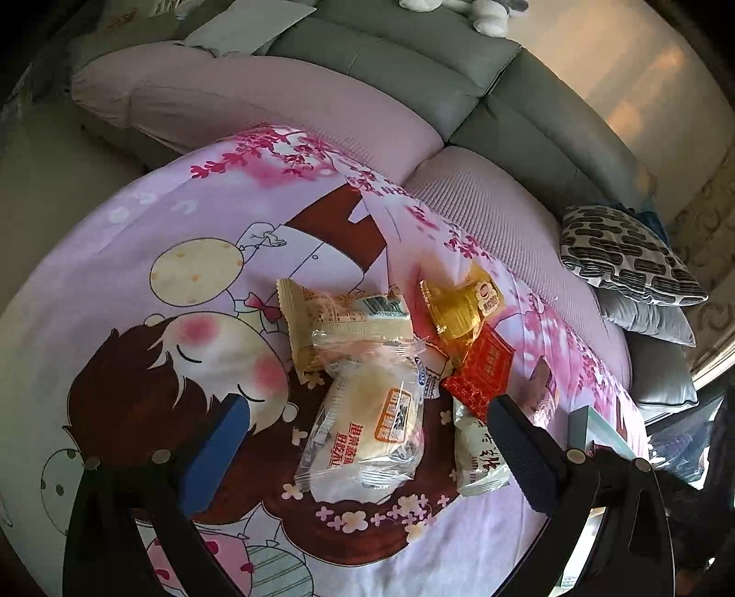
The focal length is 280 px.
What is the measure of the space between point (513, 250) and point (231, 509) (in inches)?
19.88

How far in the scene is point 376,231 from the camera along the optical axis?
0.275 meters

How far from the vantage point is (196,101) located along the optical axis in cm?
37.5

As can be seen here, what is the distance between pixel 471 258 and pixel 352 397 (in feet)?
0.886

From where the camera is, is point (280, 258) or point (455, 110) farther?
point (455, 110)

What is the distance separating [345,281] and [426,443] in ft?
0.464

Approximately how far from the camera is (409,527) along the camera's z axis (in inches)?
6.11

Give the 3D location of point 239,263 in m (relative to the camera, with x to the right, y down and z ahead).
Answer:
(-0.091, -0.038, 0.187)

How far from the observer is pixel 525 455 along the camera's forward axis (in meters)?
0.072

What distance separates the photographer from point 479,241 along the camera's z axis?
39.9 cm

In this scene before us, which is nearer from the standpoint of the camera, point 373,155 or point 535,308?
point 535,308

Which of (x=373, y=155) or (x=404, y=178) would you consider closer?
(x=373, y=155)

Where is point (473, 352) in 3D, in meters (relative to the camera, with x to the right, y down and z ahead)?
(0.099, 0.033, 0.245)

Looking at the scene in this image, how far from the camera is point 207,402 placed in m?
0.142

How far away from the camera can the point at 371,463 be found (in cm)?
14.3

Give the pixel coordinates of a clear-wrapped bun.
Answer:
(368, 427)

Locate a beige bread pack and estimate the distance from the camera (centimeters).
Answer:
(340, 322), 16.9 centimeters

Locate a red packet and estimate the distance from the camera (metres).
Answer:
(480,372), 0.231 metres

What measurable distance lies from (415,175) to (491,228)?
0.179 m

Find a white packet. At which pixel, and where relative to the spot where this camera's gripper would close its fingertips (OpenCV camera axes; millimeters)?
[478, 455], offset (87, 73, 57)

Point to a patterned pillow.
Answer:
[630,253]

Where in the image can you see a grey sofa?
(391,60)

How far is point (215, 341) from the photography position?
0.159 m
